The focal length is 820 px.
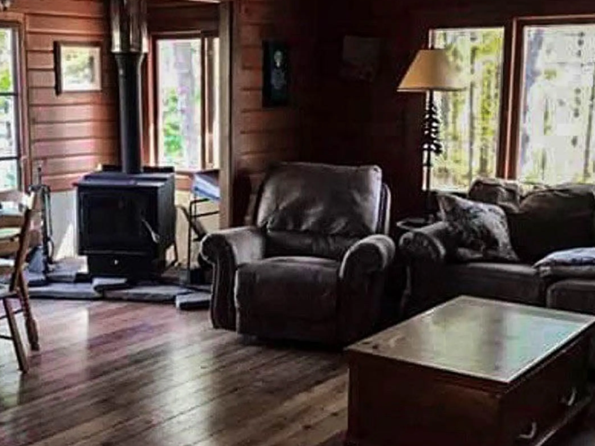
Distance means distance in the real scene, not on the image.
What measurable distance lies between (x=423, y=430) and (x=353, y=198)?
7.51 ft

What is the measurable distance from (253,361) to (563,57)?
2.88m

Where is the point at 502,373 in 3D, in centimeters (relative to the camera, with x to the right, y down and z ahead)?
(74, 55, 307)

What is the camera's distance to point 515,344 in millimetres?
3437

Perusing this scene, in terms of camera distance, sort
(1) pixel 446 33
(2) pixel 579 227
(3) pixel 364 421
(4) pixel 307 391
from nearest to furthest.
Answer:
1. (3) pixel 364 421
2. (4) pixel 307 391
3. (2) pixel 579 227
4. (1) pixel 446 33

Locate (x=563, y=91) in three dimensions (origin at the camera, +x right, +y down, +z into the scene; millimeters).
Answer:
(1744, -865, 5567)

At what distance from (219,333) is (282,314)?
1.68ft

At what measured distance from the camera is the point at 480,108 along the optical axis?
5877 millimetres

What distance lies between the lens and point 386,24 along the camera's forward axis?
20.1 feet

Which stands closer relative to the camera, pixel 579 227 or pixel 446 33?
pixel 579 227

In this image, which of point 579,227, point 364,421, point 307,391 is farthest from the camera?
point 579,227

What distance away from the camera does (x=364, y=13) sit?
619 centimetres

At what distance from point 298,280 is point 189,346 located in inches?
30.0

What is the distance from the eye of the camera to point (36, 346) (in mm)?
4725

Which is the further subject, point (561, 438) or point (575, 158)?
point (575, 158)

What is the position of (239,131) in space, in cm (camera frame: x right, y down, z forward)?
(-42, -65, 585)

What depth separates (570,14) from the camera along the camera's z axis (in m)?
5.43

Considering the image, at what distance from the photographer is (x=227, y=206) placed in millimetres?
5914

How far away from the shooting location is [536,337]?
11.6ft

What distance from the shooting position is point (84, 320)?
538 cm

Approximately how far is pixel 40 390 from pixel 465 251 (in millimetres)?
2531

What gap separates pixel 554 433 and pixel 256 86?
131 inches
